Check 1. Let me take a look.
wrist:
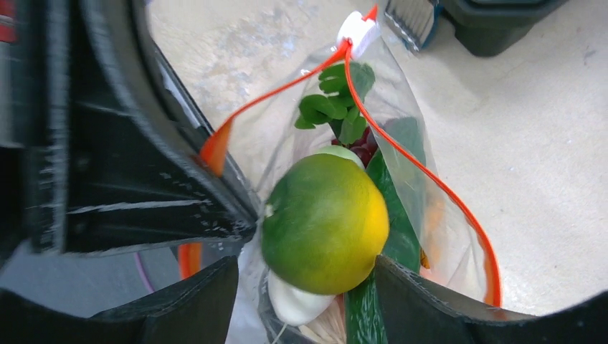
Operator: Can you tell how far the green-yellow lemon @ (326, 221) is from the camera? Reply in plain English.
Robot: The distance between the camera and the green-yellow lemon @ (326, 221) comes out to 142 mm.
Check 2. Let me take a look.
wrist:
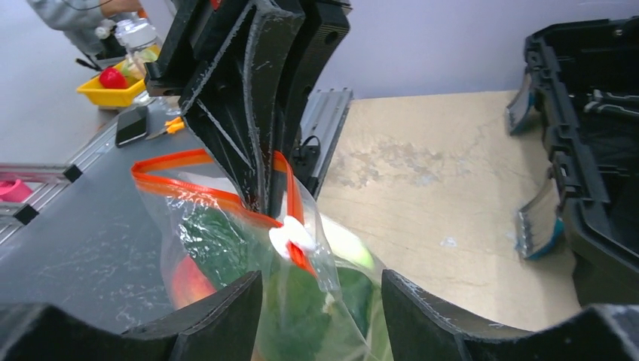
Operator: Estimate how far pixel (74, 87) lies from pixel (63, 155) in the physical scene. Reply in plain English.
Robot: In the real scene, pixel (63, 155) and pixel (74, 87) are separated by 521 mm, point to point.
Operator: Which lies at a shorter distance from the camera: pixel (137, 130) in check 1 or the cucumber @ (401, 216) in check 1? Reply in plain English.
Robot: Looking at pixel (137, 130) in check 1 and the cucumber @ (401, 216) in check 1, the camera sits closer to pixel (137, 130) in check 1.
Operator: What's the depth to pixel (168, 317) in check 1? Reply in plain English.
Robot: The picture puts pixel (168, 317) in check 1 at a depth of 71 mm.
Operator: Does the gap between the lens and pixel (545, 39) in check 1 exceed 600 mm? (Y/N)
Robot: N
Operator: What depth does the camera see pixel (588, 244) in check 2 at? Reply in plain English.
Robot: In camera coordinates, pixel (588, 244) in check 2 has a depth of 234 mm.
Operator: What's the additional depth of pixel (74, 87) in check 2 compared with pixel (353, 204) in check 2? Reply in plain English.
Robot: With pixel (353, 204) in check 2 set to zero depth, pixel (74, 87) in check 2 sits at 1983 mm.
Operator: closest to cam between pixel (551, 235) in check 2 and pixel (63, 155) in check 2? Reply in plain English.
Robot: Checking pixel (551, 235) in check 2 against pixel (63, 155) in check 2, the one with less depth is pixel (551, 235) in check 2.
